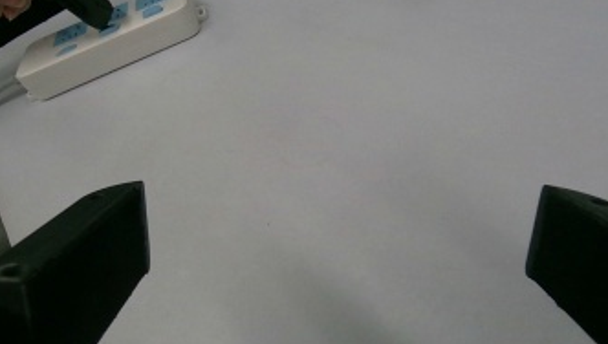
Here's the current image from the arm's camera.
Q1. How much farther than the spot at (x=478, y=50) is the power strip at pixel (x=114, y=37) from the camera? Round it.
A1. Around 0.10 m.

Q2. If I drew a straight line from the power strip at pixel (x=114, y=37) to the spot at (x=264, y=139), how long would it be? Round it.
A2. Around 0.19 m.

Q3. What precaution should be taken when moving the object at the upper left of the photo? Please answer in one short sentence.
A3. The power strip should be moved by its casing rather than pulled by its cord.

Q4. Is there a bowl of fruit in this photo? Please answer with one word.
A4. No

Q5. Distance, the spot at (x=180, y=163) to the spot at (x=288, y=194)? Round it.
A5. Around 0.08 m.

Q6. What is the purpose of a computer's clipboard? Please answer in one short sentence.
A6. It temporarily holds copied or cut data so that it can be pasted elsewhere.

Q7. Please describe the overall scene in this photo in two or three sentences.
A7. The photo shows a mostly empty, pale grey surface with a white power strip with blue socket areas at the upper left. A dark object partly overlaps the strip. Two black gripper fingers are visible at the lower left and right edges.

